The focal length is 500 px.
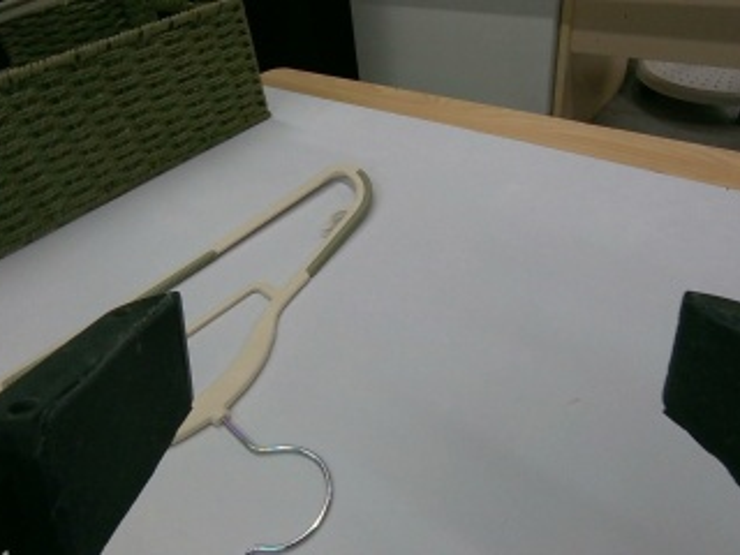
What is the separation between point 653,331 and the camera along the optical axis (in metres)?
0.26

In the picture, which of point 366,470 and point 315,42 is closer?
point 366,470

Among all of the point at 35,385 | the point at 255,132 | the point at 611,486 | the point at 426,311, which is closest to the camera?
the point at 35,385

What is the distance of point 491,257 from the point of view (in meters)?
0.32

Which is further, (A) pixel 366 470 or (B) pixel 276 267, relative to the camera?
(B) pixel 276 267

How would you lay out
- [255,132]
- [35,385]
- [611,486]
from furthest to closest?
[255,132] → [611,486] → [35,385]

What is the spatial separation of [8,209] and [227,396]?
10.48 inches

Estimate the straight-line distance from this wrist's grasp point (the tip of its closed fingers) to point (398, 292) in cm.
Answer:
19.7

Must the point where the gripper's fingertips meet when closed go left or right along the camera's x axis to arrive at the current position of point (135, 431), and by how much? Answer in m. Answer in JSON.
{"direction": "left", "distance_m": 0.046}

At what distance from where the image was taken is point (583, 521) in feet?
0.64

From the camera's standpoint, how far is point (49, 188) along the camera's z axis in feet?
1.33

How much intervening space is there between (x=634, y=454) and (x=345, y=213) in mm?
238

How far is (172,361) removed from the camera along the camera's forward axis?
0.09 meters

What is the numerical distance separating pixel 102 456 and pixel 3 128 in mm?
404

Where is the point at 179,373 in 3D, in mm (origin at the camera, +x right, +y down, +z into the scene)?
(-33, 17, 88)

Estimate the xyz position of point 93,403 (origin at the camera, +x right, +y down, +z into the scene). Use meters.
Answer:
(-0.036, 0.016, 0.066)

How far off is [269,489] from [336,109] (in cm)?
41.7

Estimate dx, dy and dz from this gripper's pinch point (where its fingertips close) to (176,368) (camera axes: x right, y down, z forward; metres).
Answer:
(-0.044, 0.009, -0.025)

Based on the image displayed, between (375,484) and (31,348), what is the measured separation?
0.790ft

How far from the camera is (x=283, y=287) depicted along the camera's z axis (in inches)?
12.78

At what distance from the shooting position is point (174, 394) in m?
0.09

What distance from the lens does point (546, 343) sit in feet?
0.86

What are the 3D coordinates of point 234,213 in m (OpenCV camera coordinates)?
(-0.108, -0.051, 0.404)

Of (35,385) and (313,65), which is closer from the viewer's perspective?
(35,385)

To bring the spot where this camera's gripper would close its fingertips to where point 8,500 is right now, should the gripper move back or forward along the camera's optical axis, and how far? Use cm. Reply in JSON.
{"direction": "back", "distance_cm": 5.3}

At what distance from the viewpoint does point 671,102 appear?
1.72 metres

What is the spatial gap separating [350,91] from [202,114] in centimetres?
19.5
